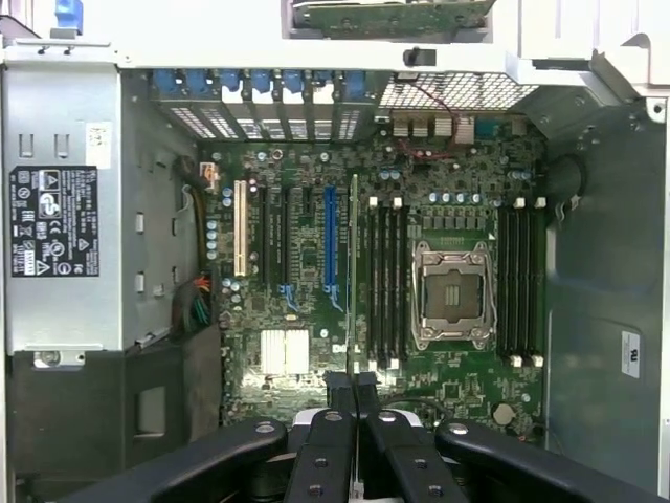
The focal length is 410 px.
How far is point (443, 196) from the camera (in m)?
0.38
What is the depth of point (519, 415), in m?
0.40
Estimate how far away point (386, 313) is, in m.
0.39
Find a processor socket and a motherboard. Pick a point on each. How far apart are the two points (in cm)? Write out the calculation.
Processor socket: at (452, 282), depth ≈ 38.9 cm
Motherboard: at (361, 256), depth ≈ 38.9 cm
Difference across the image ≈ 8.9 cm
Depth difference = 38.9 - 38.9 = 0.0 cm
Total distance = √(difference across the image² + depth difference²) = √(8.9² + 0.0²) = 8.9 cm
